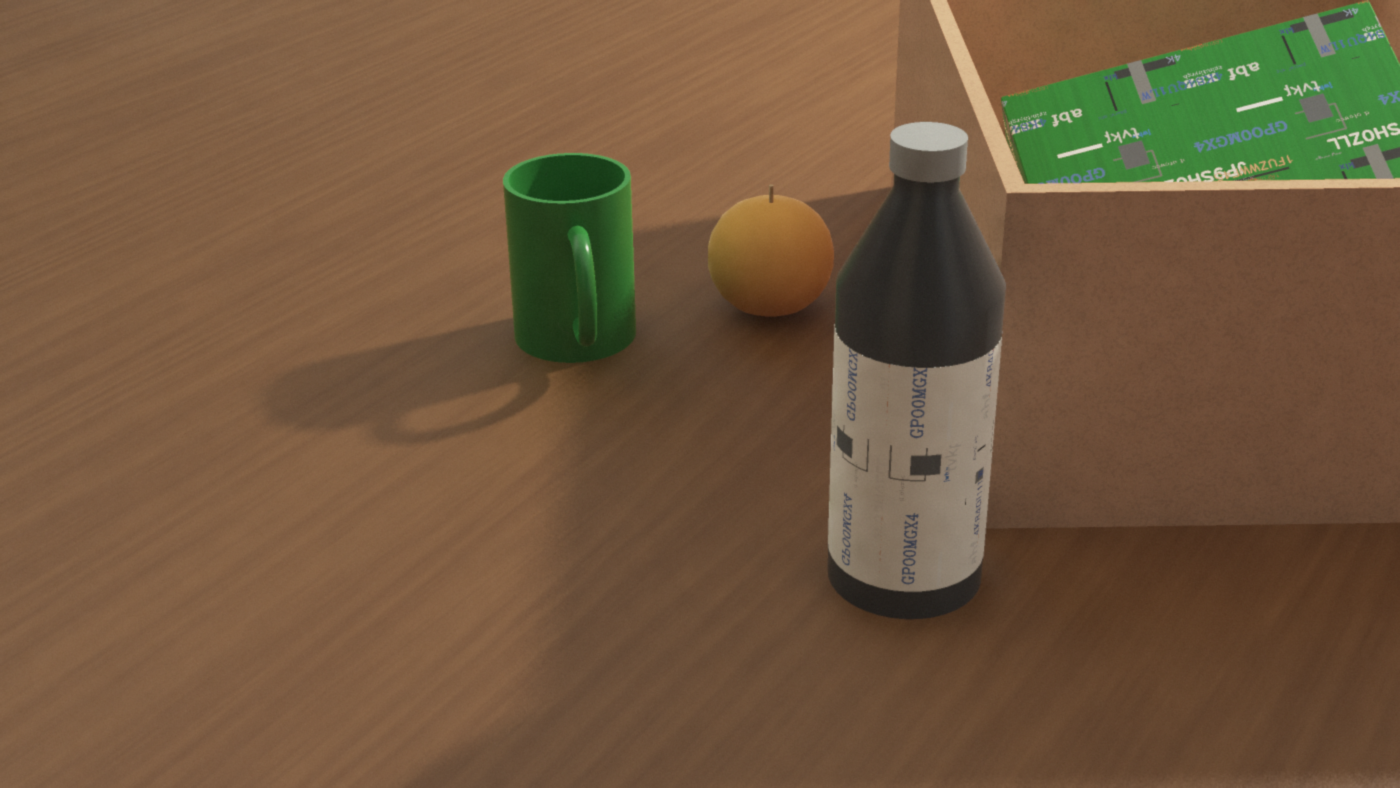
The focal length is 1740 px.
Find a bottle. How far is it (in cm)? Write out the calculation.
Pixel: (915, 390)
Endpoints: (906, 618), (928, 122)
Size in pixels = √((928 - 906)² + (618 - 122)²) = 496 px
Real size ≈ 21.5 cm
Depth = focal length × real size / size in pixels = 1740 × 21.5 / 496 = 75.4 cm
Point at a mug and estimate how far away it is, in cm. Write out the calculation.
Pixel: (571, 256)
Endpoints: (565, 153), (575, 362)
Size in pixels = √((575 - 565)² + (362 - 153)²) = 209 px
Real size ≈ 11.7 cm
Depth = focal length × real size / size in pixels = 1740 × 11.7 / 209 = 97.4 cm
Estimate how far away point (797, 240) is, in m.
0.96
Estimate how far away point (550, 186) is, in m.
0.97
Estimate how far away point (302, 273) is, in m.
1.05
